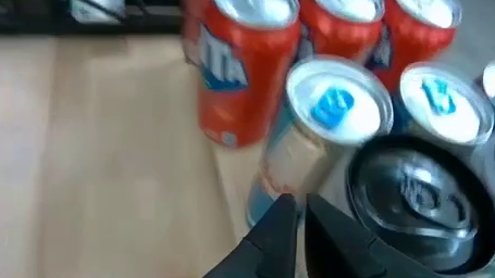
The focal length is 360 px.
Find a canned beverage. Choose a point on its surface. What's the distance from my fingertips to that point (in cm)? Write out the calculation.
Where the fingertips would meet: pixel (305, 210), depth: about 10.9 cm
Canned beverage: pixel (422, 9), depth: about 25.4 cm
Ahead = object depth - fingertip depth = 25.4 - 10.9 = 14.5 cm
Right of the fingertips: about 9.9 cm
Down from the fingertips: about -12.1 cm
Straight-line distance = sqrt(ahead^2 + right^2 + down^2) = sqrt(14.5^2 + 9.9^2 + (-12.1)^2) = 21.3 cm
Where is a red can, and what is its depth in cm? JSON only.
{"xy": [193, 9], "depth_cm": 29.1}
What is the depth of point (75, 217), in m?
0.28
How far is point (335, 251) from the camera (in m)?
0.07
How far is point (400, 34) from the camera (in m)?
0.26
